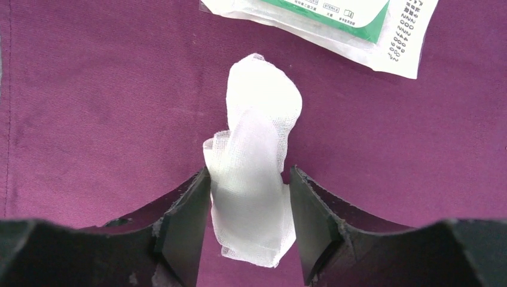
how far forward along the tool axis is the white packet located at (370,30) relative to the finger tips
Tell me briefly.
5.8 cm.
Left or right of the claw is the white packet located at (370,30)? Tell me briefly.
From what I can see, right.
Please estimate the fingertips' distance from the white gauze wad located at (245,149). Tell me briefly.
2.7 cm.
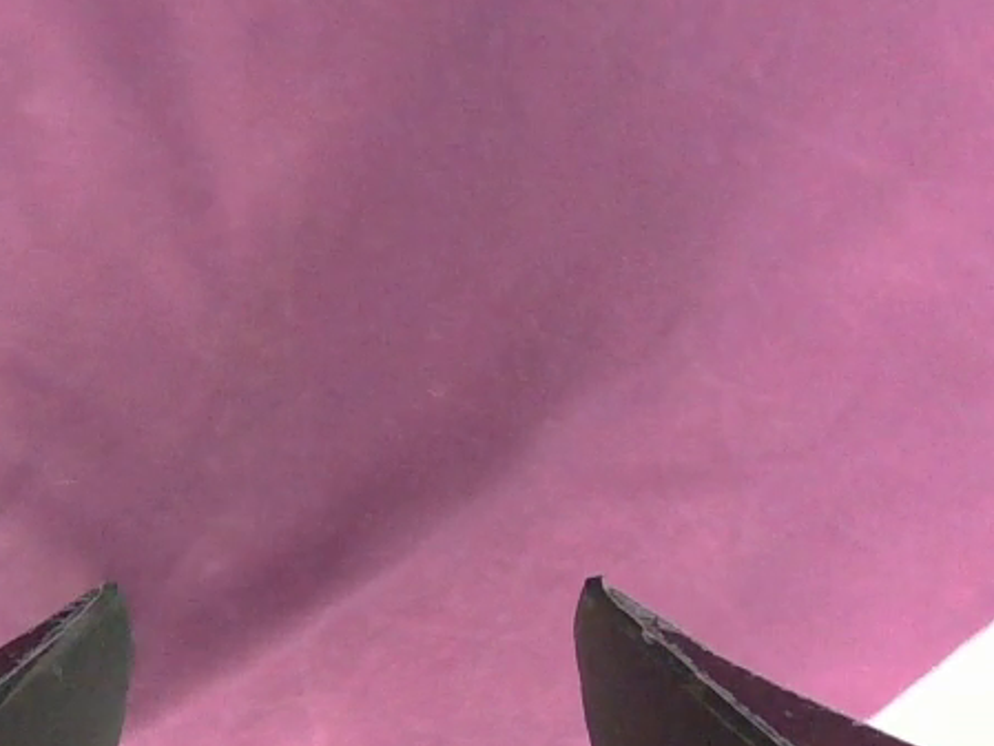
how far forward along the tool axis is the cloth located at (342,302) relative to the finger tips
Tell me briefly.
3.1 cm.
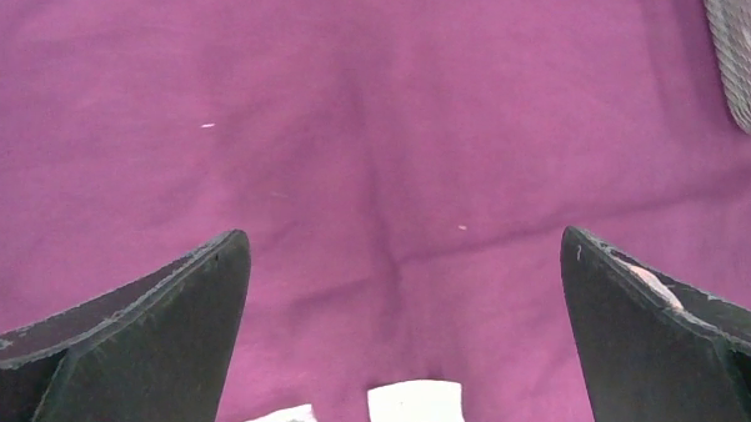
how far forward along the tool axis is the cloth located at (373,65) relative to the finger tips
Tell me briefly.
20.8 cm.
